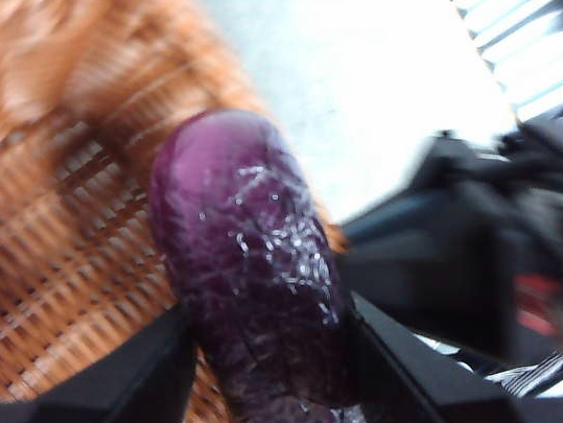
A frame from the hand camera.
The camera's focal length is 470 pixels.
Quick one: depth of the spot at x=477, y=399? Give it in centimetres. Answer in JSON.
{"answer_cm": 7.6}
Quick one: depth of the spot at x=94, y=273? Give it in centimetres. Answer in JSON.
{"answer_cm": 21.2}
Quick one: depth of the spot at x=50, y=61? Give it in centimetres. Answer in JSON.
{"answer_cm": 19.4}
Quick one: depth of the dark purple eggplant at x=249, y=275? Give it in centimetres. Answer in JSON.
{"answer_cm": 10.1}
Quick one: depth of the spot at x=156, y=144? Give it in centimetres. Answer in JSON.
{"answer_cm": 22.0}
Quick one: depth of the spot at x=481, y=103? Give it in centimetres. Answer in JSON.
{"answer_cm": 75.1}
